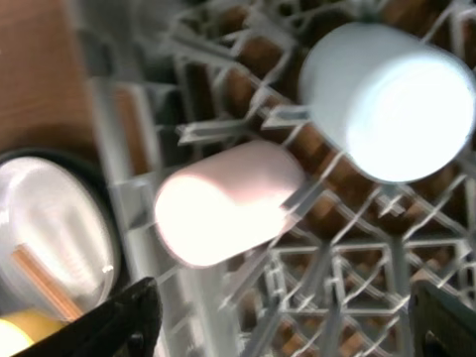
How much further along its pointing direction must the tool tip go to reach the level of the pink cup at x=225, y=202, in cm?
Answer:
Around 7.9 cm to go.
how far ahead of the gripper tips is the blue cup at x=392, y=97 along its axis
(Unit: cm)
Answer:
It's 5.9 cm.
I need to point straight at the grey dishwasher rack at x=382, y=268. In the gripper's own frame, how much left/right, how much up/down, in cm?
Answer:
Move the gripper 7.9 cm right and 9.7 cm down.
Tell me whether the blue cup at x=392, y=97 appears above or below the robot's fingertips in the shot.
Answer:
In the shot, the blue cup at x=392, y=97 is above the robot's fingertips.
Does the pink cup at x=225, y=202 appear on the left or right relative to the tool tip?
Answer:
I'd say left.
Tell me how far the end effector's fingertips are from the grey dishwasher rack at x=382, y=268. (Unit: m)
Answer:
I'd put it at 0.178 m.
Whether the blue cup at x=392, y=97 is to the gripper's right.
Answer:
Yes.
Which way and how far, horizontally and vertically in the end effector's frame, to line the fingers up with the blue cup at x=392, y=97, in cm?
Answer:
Aligning the claw with the blue cup at x=392, y=97 in the tool frame takes 4.5 cm right and 4.7 cm up.
